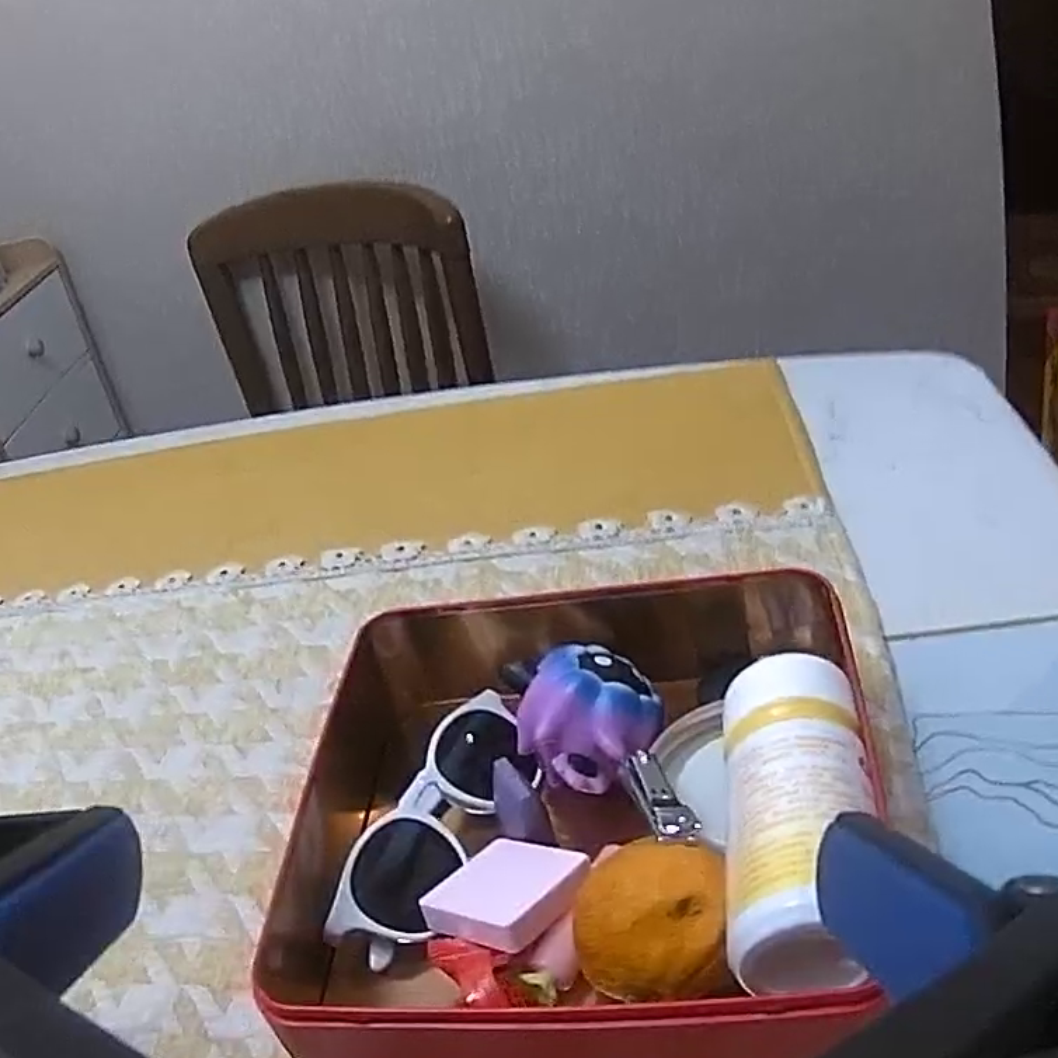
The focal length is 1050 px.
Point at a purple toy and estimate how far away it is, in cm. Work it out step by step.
Pixel: (587, 710)
Opposite edges: (541, 760), (630, 663)
Size in pixels = sqrt((630 - 541)^2 + (760 - 663)^2) = 132 px
Real size ≈ 4.6 cm
Depth = focal length * real size / size in pixels = 1050 * 4.6 / 132 = 36.6 cm
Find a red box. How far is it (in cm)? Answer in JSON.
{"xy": [392, 1040], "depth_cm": 26.4}
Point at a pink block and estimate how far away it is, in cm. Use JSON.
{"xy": [508, 894], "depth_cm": 31.7}
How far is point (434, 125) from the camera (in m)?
1.224
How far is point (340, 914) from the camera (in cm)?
33.1
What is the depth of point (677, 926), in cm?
27.4
